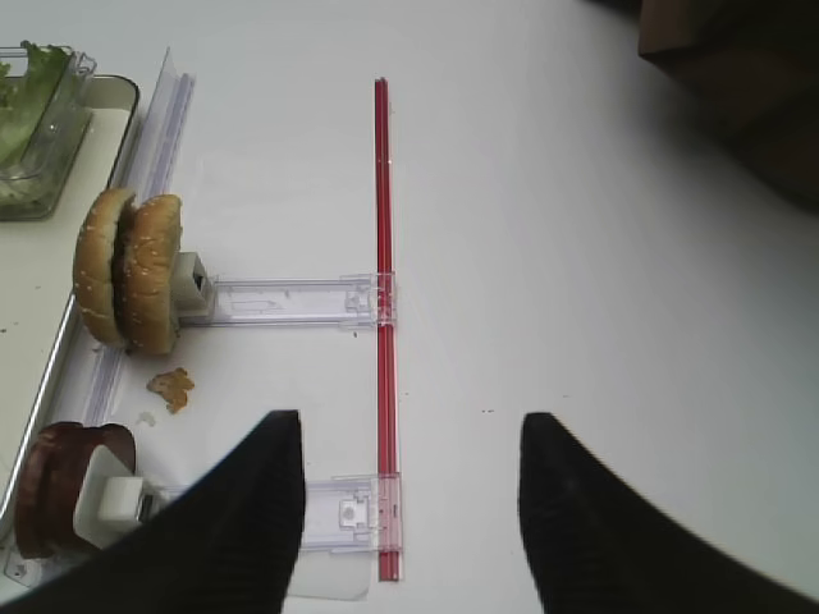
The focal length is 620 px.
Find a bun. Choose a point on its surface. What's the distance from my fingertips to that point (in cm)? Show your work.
Where the fingertips would meet: pixel (412, 460), depth ≈ 11.9 cm
Bun: pixel (149, 314), depth ≈ 32.6 cm
Ahead = object depth - fingertip depth = 32.6 - 11.9 = 20.7 cm
Right of the fingertips ≈ -13.7 cm
Down from the fingertips ≈ -1.9 cm
Distance = √(ahead² + right² + down²) = √(20.7² + (-13.7)² + (-1.9)²) = 24.9 cm
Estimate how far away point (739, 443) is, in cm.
35.8
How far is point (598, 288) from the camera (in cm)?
41.8
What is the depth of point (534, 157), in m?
0.489
